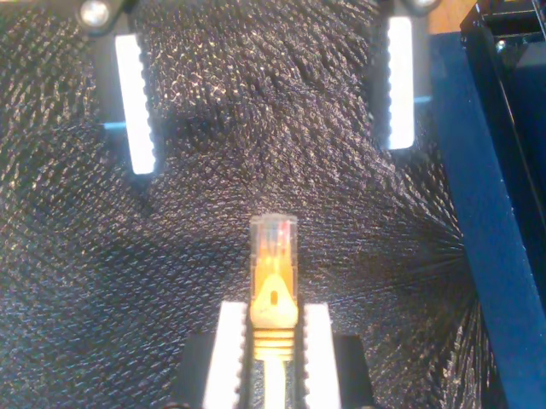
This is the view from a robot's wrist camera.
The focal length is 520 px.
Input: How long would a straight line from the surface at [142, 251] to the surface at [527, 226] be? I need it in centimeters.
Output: about 40.5 centimeters
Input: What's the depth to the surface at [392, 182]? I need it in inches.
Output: about 20.8 inches
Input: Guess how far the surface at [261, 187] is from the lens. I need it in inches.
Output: about 19.9 inches
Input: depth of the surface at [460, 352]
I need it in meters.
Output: about 0.495 meters
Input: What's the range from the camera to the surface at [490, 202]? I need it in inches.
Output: about 23.1 inches
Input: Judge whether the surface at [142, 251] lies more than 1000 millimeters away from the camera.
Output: nope
